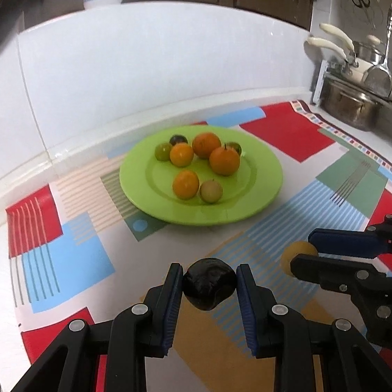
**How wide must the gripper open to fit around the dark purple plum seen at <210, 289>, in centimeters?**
Just about 3.0 centimeters.

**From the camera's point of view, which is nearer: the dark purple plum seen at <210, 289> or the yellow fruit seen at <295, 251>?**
The dark purple plum is the nearer one.

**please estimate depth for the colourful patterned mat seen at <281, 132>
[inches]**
I'd estimate 15.6 inches.

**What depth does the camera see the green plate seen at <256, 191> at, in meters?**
Estimated at 0.256 meters.

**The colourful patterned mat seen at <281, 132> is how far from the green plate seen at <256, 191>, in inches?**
roughly 8.6 inches

